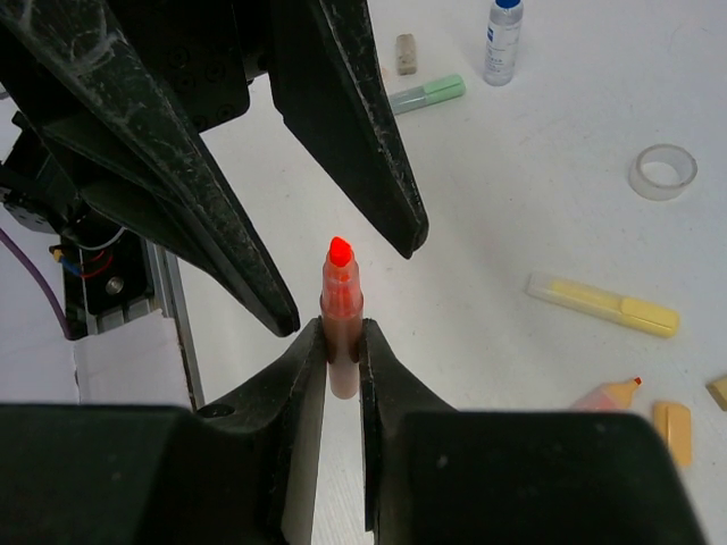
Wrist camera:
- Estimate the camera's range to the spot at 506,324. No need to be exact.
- 39 cm
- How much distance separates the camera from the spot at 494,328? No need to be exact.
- 39 cm
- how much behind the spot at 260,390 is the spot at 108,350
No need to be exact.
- 35 cm
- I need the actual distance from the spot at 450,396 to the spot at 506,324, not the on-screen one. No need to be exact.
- 8 cm
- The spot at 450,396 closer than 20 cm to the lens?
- No
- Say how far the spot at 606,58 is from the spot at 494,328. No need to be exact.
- 33 cm
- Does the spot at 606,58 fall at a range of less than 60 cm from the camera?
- Yes
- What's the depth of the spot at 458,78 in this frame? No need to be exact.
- 48 cm
